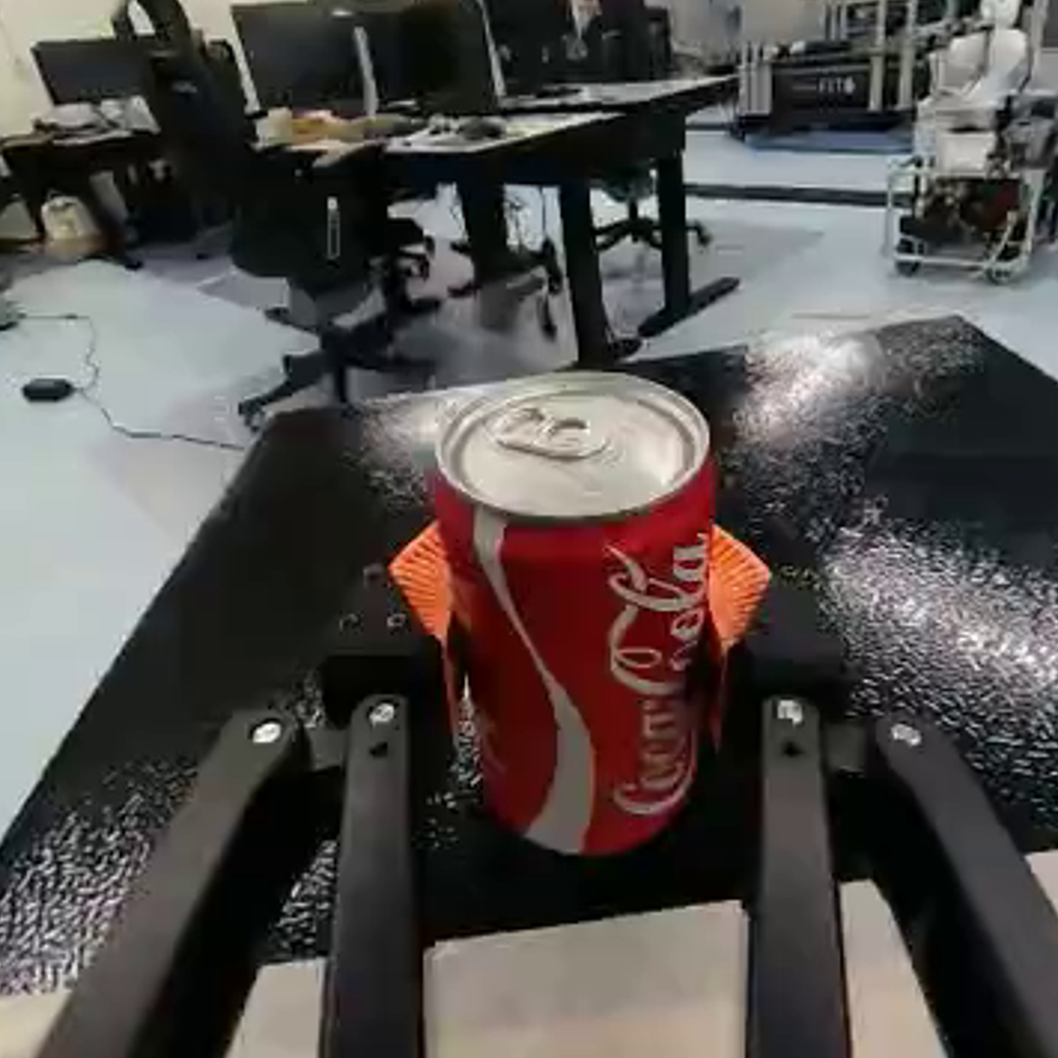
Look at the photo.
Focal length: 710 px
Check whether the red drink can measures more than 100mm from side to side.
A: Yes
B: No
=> B
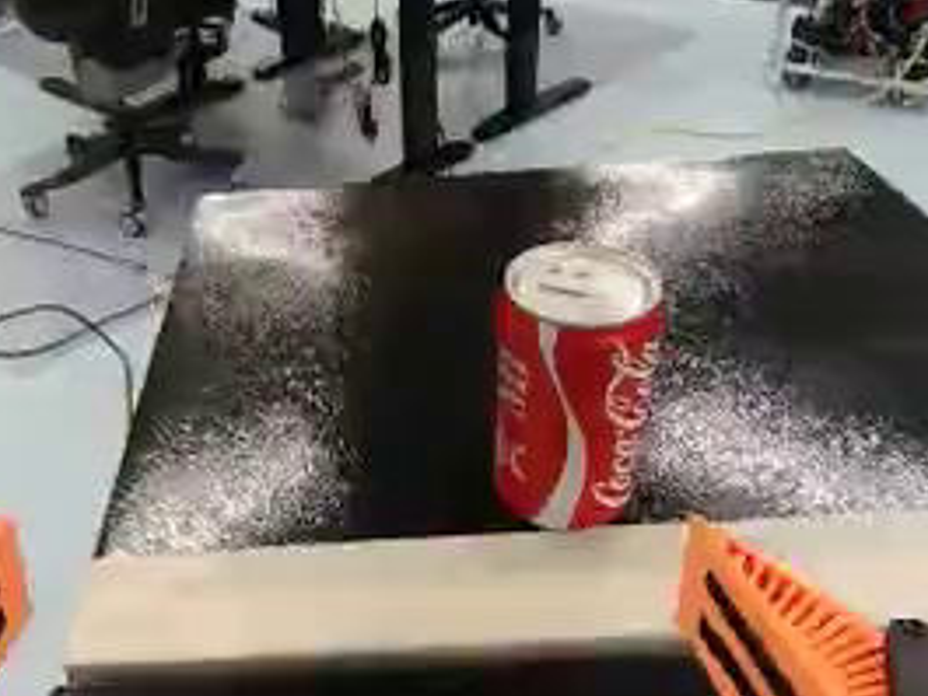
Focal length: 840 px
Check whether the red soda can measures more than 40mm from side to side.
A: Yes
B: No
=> A
